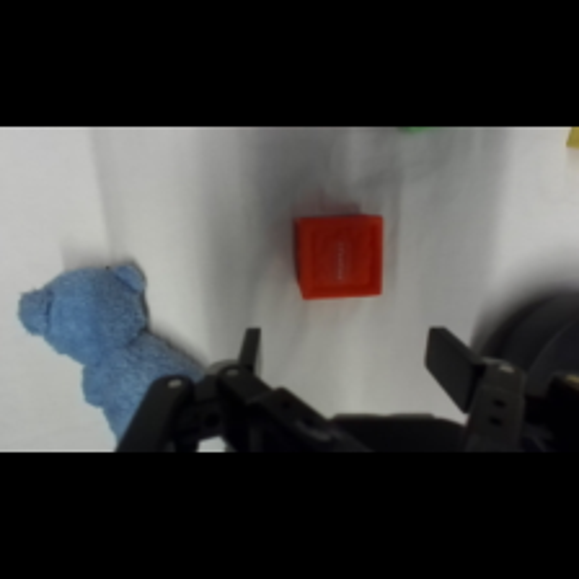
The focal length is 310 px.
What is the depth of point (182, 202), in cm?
24.6
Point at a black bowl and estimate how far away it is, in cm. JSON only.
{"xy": [544, 326], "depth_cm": 22.9}
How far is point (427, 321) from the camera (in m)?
0.277
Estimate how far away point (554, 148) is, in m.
0.246
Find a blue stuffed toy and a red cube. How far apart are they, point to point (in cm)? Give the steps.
Blue stuffed toy: at (109, 326), depth ≈ 22.6 cm
Red cube: at (339, 254), depth ≈ 20.8 cm
Difference across the image ≈ 17.1 cm
Depth difference = 22.6 - 20.8 = 1.8 cm
Straight-line distance = √(difference across the image² + depth difference²) = √(17.1² + 1.8²) = 17.2 cm
